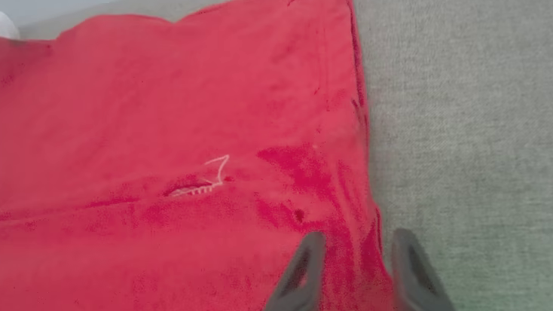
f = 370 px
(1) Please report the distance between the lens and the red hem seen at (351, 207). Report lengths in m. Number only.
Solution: 0.113
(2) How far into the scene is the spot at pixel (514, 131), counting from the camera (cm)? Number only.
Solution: 13.1
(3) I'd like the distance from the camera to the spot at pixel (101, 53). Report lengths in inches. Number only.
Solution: 8.7
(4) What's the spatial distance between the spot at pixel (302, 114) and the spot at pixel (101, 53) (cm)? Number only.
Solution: 13.4
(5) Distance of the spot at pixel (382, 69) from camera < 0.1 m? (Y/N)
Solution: N
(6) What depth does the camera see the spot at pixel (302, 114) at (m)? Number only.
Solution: 0.147
